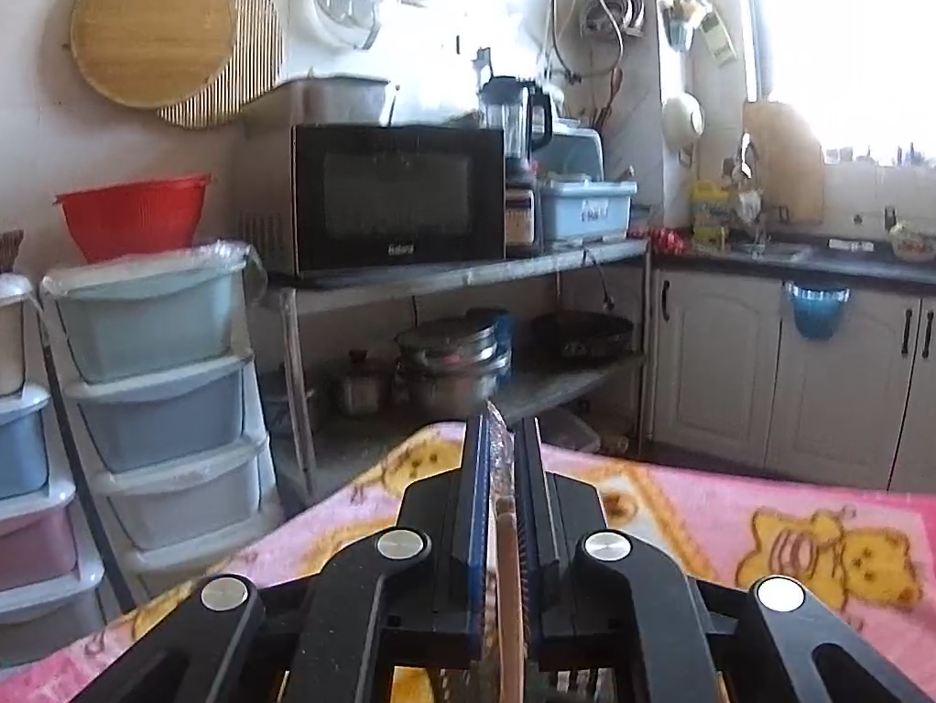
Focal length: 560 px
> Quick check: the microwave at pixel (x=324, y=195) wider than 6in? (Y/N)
Y
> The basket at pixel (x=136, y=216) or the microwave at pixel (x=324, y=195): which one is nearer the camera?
The basket, it seems.
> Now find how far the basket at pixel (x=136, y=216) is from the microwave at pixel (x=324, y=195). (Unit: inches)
Best guess: 12.7in.
